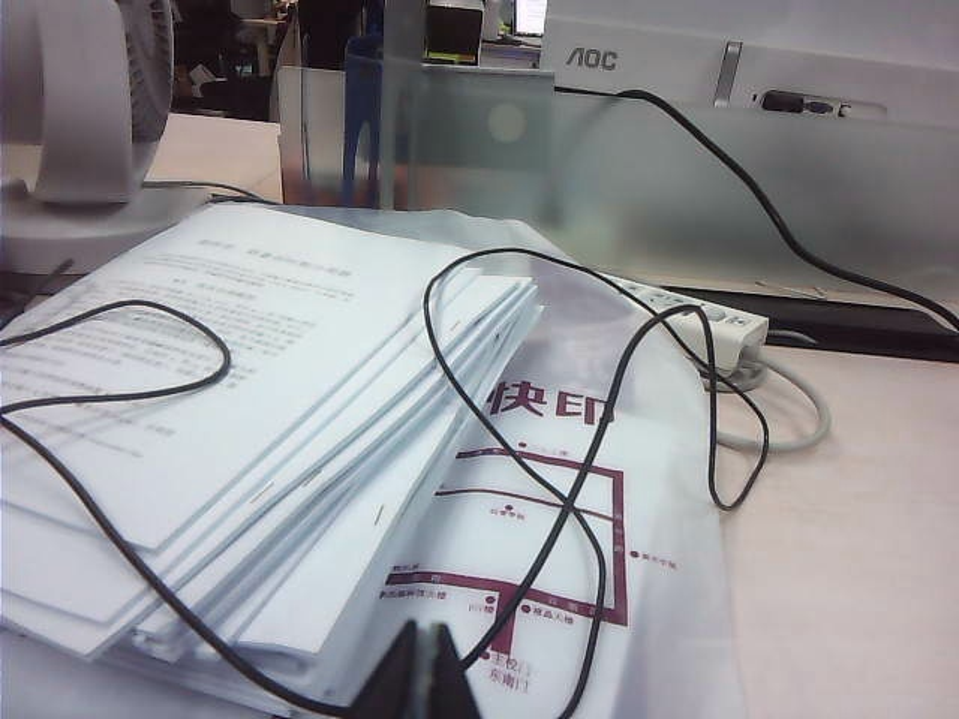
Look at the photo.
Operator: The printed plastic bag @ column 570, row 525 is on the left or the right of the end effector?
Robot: Right
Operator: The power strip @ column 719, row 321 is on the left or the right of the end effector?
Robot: Right
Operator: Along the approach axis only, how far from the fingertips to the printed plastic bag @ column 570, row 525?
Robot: 16.9 cm
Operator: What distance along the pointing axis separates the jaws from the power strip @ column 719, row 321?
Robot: 38.0 cm
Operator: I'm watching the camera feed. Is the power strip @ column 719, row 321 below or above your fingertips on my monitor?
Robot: Above
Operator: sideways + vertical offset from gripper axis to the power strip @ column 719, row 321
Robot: 16.9 cm right and 13.3 cm down
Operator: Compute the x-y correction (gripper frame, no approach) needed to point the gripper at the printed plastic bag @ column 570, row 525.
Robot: 4.3 cm right and 13.5 cm down
